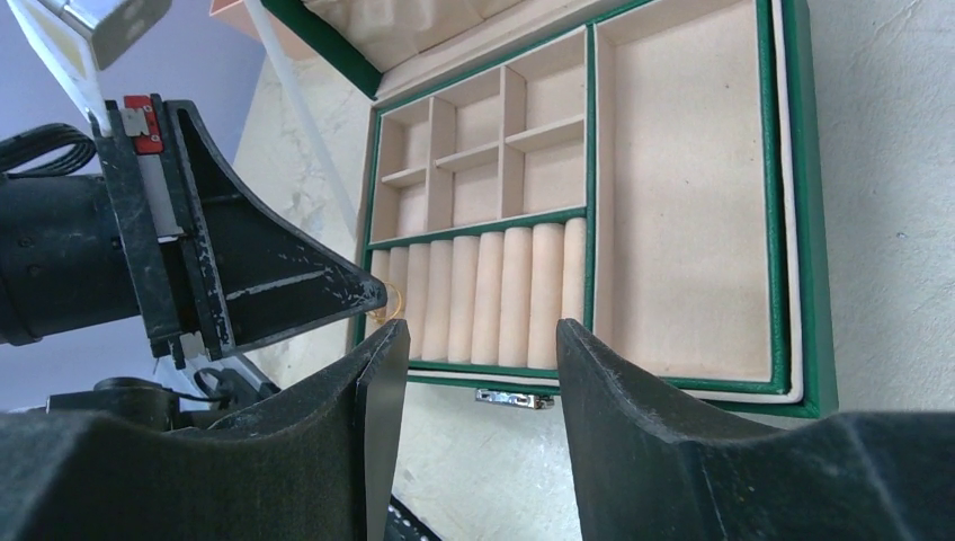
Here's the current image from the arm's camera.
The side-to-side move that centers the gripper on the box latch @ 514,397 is 1.3 centimetres to the right.
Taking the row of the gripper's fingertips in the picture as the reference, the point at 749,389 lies below it.
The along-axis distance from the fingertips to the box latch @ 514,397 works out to 0.9 centimetres.
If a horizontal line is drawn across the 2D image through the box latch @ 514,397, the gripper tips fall above it.
